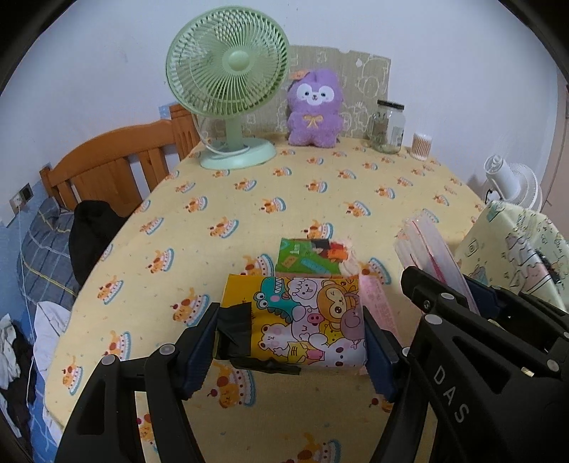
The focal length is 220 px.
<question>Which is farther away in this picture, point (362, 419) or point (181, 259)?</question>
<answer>point (181, 259)</answer>
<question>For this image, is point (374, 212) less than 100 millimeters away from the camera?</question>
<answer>no</answer>
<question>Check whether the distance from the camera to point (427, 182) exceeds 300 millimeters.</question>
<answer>yes</answer>
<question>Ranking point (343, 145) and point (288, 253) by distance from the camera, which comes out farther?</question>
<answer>point (343, 145)</answer>
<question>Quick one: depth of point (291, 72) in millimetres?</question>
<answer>about 450 millimeters</answer>
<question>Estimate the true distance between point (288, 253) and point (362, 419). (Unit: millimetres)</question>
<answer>about 151 millimeters</answer>
